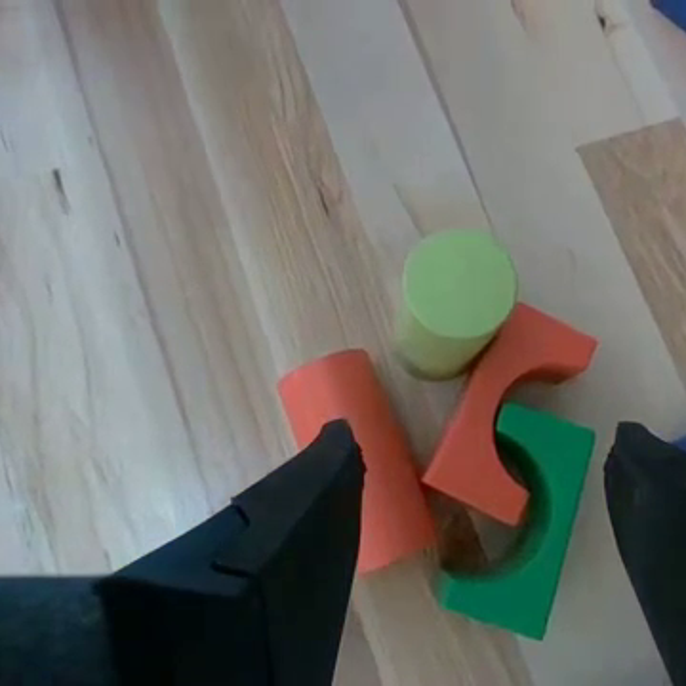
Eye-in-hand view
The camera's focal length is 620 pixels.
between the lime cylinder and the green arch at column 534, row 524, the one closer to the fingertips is the lime cylinder.
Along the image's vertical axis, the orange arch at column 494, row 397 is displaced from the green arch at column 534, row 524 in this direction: up.
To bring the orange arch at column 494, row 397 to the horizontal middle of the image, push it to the left.
